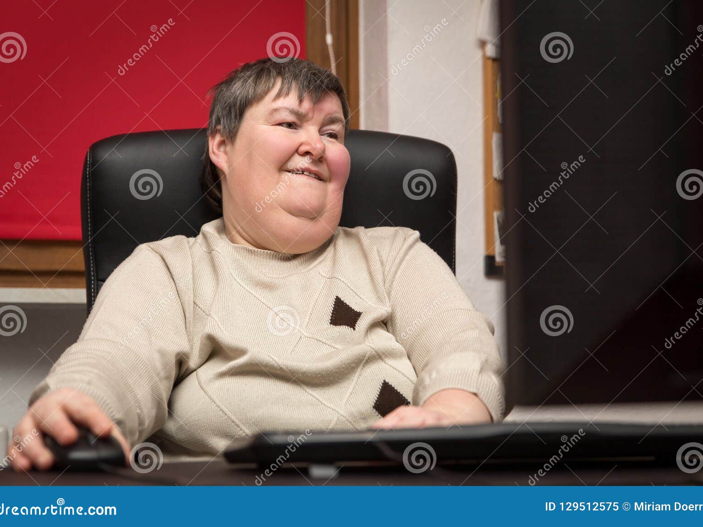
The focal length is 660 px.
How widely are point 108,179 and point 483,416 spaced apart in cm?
72

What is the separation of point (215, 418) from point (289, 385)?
0.34ft

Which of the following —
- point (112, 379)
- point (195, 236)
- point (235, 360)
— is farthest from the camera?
point (195, 236)

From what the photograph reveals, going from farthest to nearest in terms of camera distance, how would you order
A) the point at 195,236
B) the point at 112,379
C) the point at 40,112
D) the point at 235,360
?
the point at 40,112
the point at 195,236
the point at 235,360
the point at 112,379

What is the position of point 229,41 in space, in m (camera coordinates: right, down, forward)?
(-0.33, -0.60, 1.81)

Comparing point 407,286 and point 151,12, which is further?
point 151,12

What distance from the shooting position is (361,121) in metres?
1.94

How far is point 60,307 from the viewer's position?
1669 mm

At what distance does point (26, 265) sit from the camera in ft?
5.30

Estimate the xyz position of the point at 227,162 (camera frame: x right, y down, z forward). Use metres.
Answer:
(-0.20, -0.16, 1.07)

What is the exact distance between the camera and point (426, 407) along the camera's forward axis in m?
0.78

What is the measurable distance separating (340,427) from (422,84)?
1.28m

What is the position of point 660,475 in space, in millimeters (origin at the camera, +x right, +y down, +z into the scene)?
(160, 110, 344)

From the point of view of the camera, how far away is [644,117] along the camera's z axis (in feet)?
0.94

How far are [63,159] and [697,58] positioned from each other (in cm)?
164

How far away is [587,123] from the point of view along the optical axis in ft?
0.96

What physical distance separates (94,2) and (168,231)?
0.90 m

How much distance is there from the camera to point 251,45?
6.01ft

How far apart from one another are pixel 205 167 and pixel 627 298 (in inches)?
36.2

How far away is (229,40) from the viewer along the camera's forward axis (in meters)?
1.81

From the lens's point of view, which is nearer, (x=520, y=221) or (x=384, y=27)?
(x=520, y=221)

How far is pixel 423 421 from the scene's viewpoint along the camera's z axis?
2.15 feet

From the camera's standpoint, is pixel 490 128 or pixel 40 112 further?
pixel 490 128
